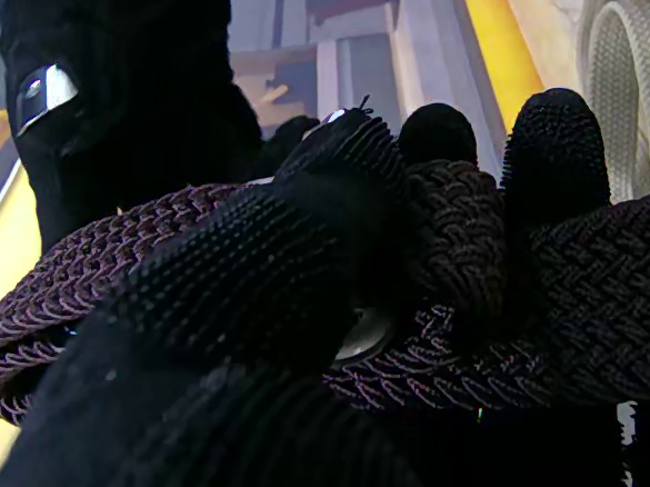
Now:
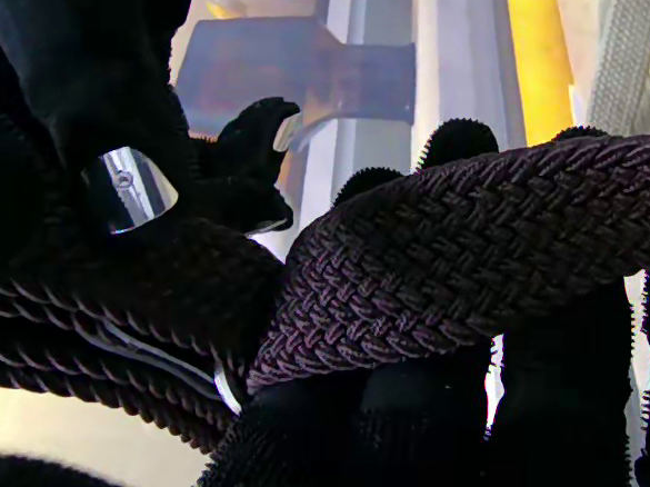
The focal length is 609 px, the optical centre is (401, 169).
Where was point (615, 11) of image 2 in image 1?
[594, 75]
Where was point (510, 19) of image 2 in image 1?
[495, 93]
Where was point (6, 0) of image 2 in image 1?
moved
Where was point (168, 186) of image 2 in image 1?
moved
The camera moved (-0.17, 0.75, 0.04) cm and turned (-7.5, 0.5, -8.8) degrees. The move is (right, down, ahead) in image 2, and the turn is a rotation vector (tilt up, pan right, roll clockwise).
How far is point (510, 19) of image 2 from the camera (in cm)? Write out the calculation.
Same point in image 1: (495, 93)
Lens distortion: small
Corrected for the turn = (495, 93) rotated by (7.5, -0.5, 8.8) degrees = (509, 26)
Parallax in y = 26 − 19 = 7 px, too small to triangulate
Estimated depth ≈ 71.0 cm
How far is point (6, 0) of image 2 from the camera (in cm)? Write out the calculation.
Same point in image 1: it moved, so can't triangulate
Estimated depth ≈ 11.0 cm
